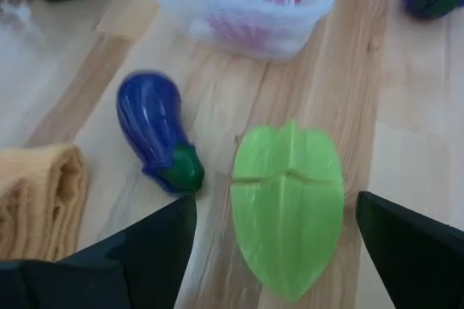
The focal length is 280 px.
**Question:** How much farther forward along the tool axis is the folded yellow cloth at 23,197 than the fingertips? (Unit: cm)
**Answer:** 1.4 centimetres.

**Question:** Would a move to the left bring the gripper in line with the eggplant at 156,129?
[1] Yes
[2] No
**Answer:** 1

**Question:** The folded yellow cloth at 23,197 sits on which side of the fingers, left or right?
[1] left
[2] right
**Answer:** 1

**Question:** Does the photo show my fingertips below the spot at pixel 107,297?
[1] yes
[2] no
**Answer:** 2

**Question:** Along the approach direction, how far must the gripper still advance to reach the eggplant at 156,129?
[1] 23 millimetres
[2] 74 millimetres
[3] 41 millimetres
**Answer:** 3

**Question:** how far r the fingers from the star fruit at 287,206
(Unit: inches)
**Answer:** 0.2 inches.

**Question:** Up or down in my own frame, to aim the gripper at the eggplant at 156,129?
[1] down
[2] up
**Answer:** 2

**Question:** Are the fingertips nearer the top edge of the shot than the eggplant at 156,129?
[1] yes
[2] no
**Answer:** 2

